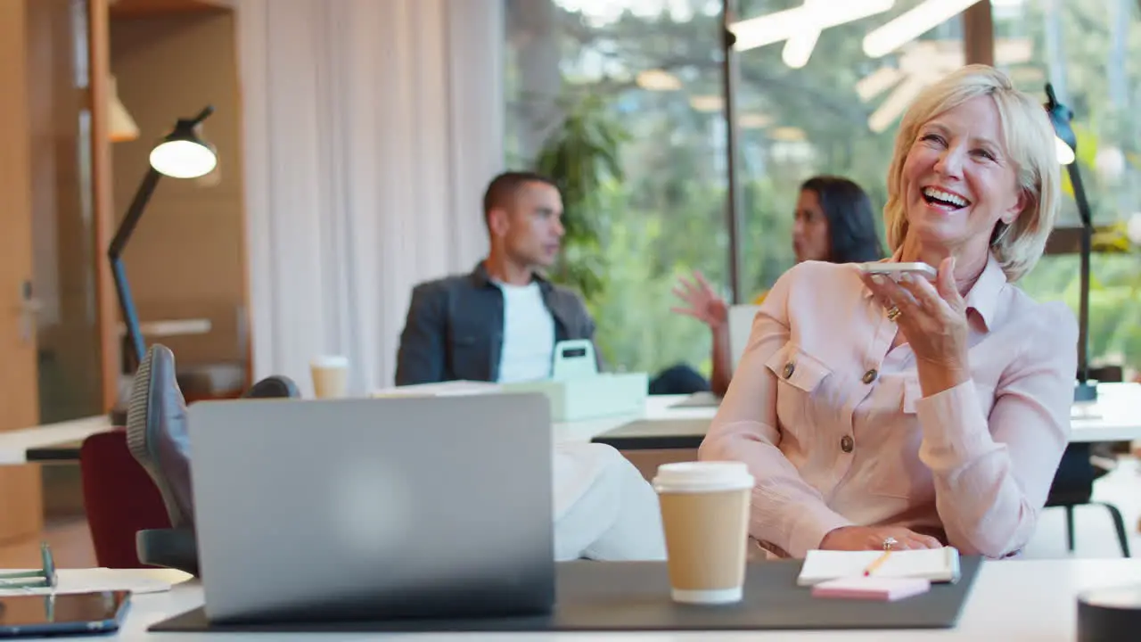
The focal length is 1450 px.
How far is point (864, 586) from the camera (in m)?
1.250
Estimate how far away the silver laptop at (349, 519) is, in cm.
117.1
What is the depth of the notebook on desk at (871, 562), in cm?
135.4
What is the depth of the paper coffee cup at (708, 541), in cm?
120.6
